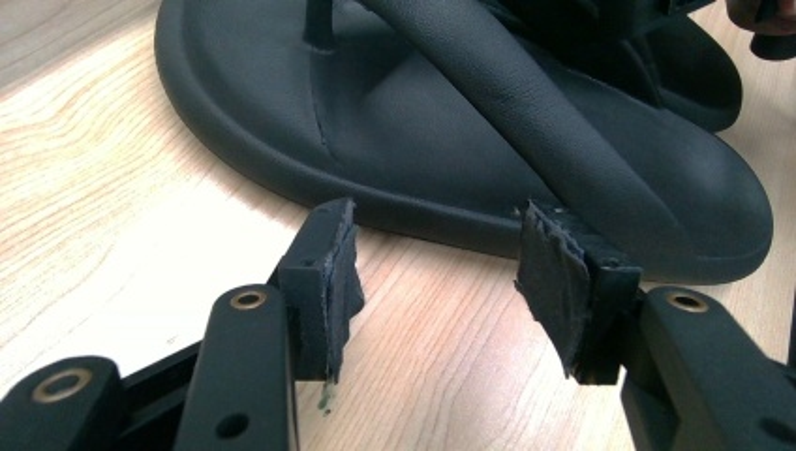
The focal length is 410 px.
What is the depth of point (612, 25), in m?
0.151
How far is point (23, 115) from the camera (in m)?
0.135
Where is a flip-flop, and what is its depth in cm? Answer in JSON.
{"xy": [323, 106], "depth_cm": 15.0}
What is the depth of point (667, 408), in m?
0.066
